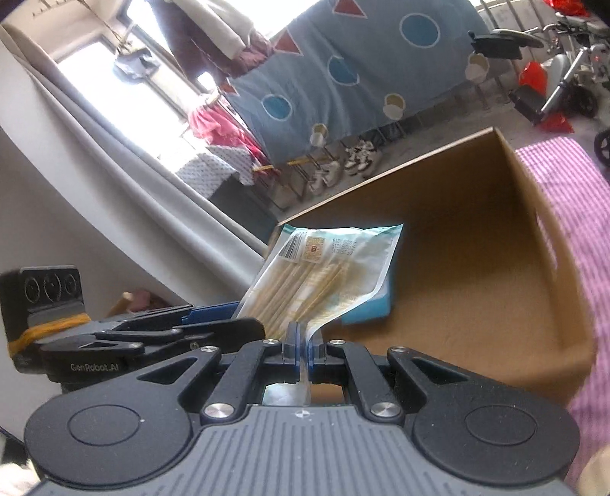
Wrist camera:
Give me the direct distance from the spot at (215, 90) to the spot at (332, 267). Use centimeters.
213.4

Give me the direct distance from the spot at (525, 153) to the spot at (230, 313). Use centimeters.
48.0

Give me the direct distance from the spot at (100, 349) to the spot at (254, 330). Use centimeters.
8.2

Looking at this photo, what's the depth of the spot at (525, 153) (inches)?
13.1

